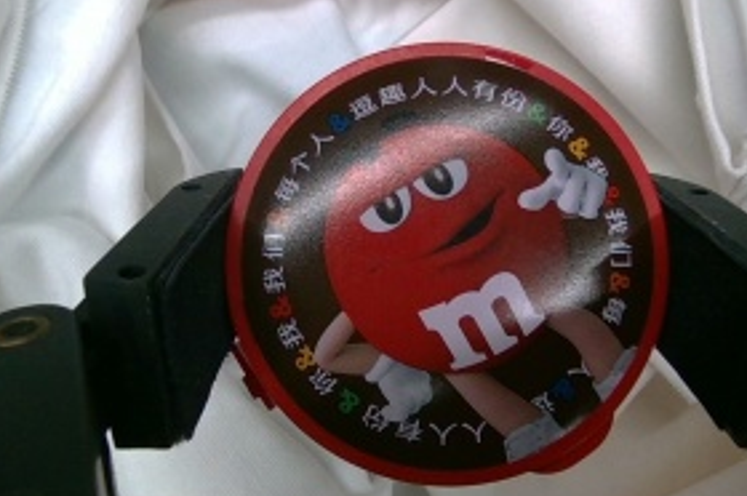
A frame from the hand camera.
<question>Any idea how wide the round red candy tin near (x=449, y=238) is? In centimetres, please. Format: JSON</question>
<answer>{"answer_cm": 6.1}</answer>
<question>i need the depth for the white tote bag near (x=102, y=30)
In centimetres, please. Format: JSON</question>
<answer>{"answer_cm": 16.4}</answer>
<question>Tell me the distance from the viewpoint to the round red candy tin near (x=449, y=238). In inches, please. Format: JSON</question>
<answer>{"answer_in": 3.2}</answer>
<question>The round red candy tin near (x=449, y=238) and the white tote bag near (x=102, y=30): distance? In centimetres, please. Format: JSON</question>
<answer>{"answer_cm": 13.6}</answer>
